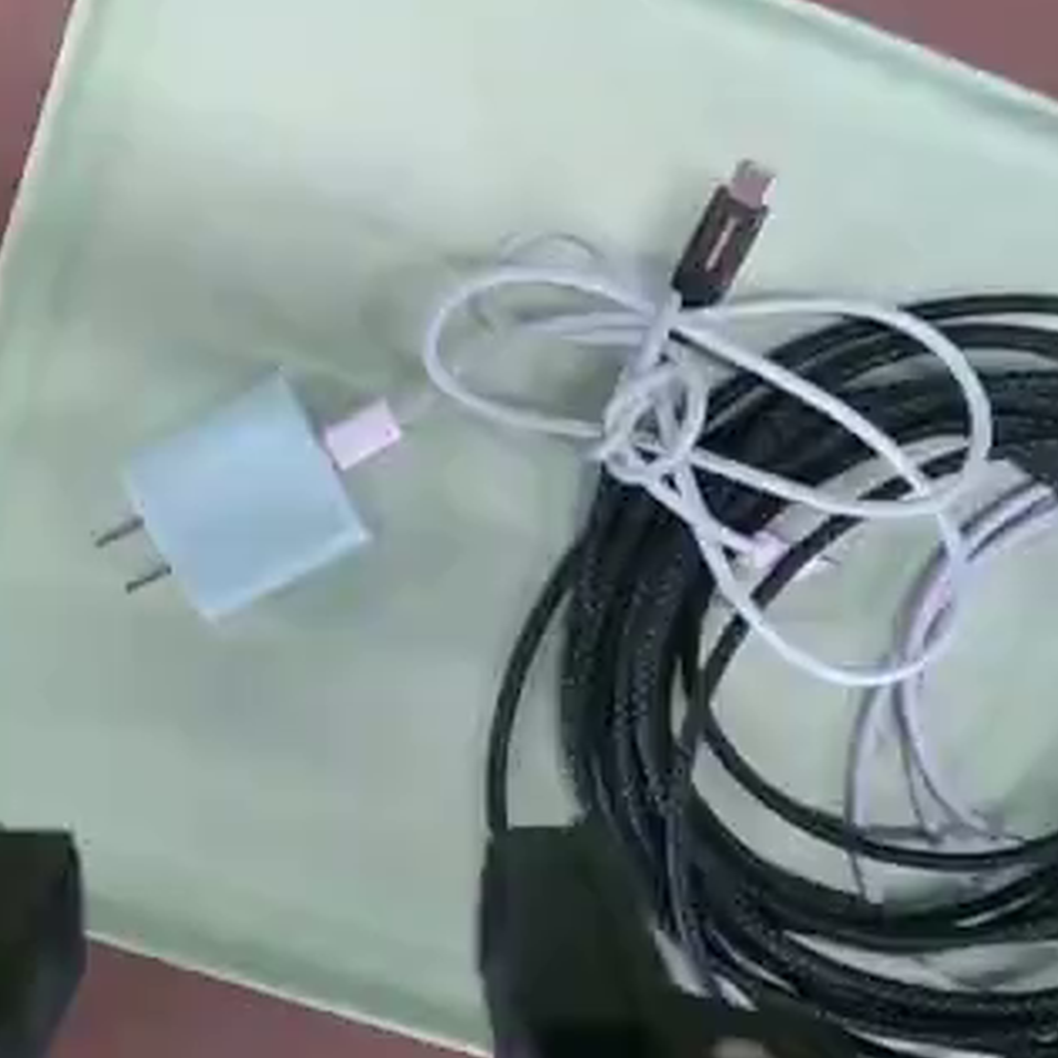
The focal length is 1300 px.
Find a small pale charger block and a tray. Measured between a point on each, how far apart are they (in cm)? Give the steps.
Small pale charger block: at (243, 505), depth ≈ 30.5 cm
Tray: at (354, 62), depth ≈ 29.4 cm
Difference across the image ≈ 10.4 cm
Depth difference = 30.5 - 29.4 = 1.1 cm
Straight-line distance = sqrt(difference across the image^2 + depth difference^2) = sqrt(10.4^2 + 1.1^2) = 10.5 cm
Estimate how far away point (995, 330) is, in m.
0.299
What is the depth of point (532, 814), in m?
0.333
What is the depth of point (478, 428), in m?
0.312
